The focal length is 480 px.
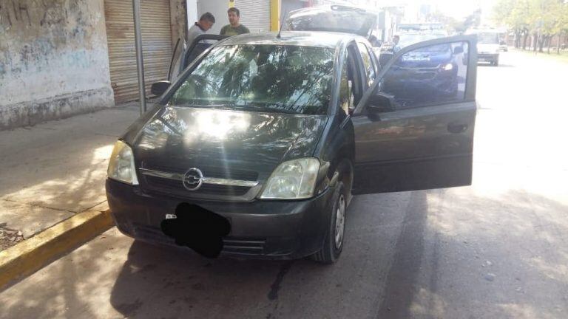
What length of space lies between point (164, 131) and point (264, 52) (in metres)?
1.37

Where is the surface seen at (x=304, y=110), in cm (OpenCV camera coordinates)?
(16, -39, 381)

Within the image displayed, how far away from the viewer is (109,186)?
3.45 m

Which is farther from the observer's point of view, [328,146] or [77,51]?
[77,51]

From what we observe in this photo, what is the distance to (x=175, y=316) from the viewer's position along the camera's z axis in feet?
10.0

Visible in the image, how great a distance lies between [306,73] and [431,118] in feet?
3.68

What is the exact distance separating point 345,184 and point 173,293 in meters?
1.55

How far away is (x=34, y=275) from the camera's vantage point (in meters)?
3.59

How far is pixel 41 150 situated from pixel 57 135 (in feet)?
2.70

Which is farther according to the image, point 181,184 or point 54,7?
point 54,7

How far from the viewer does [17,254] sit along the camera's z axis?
355 cm

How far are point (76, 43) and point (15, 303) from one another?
630 cm

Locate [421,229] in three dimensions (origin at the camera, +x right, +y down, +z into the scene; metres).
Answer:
(1.27, 0.64, 4.47)

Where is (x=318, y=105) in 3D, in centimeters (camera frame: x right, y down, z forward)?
(27, -43, 385)

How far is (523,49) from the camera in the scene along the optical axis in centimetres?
5950

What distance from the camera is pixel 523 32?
61.5 metres

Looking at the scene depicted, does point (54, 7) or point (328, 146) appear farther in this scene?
point (54, 7)

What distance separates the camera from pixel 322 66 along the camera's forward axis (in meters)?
4.20

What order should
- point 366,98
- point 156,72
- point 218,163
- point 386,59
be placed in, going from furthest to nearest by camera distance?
point 156,72
point 386,59
point 366,98
point 218,163

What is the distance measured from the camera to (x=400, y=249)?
404cm

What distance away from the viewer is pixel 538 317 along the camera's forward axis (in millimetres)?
3100

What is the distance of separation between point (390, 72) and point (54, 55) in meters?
6.02

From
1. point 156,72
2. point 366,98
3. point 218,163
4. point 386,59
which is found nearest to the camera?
point 218,163
